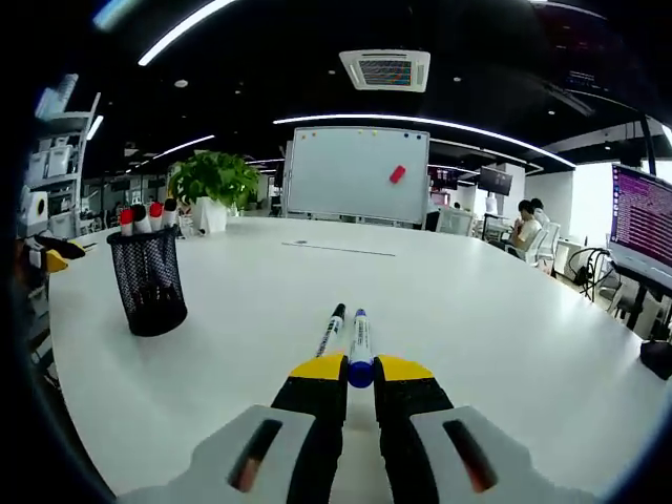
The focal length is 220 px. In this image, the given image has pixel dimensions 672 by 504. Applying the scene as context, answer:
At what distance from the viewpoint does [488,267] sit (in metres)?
0.48

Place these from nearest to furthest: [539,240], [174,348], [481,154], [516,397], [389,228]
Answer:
[516,397] < [174,348] < [389,228] < [539,240] < [481,154]

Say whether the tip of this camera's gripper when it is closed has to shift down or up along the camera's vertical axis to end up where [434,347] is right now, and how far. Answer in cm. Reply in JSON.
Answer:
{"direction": "down", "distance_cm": 3.1}

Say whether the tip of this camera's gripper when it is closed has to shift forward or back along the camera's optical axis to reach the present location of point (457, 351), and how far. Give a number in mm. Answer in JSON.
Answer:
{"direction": "forward", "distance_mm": 50}

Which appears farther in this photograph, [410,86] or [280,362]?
[410,86]

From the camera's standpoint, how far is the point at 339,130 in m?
1.28

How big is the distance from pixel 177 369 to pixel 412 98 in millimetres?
3952

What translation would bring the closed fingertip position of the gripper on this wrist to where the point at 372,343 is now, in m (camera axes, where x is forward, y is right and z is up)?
(0.064, 0.007, -0.025)

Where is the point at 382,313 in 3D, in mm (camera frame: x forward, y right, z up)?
(249, 36, -66)

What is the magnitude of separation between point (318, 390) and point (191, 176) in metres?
0.79

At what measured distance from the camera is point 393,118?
3.48 m

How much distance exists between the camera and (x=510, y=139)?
305.6 cm

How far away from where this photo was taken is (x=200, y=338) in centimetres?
16.1

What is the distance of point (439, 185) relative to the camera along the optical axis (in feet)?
10.16

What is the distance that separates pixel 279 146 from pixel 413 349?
574.7 centimetres

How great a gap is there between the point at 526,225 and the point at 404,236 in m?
2.42

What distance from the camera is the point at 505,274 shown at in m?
0.42

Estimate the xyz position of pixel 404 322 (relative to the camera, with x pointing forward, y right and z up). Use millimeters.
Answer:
(230, 58, -73)

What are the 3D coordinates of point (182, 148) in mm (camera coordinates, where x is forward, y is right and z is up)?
(3952, -4412, 2798)

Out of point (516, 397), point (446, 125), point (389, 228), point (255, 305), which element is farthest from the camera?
point (446, 125)

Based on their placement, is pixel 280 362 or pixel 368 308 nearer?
pixel 280 362

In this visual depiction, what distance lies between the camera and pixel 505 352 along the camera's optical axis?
167mm

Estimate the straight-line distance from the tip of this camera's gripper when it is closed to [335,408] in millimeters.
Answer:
67

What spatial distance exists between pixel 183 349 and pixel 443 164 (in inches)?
245.90

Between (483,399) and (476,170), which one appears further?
(476,170)

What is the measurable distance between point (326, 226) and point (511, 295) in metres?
0.77

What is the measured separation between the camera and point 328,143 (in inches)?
51.58
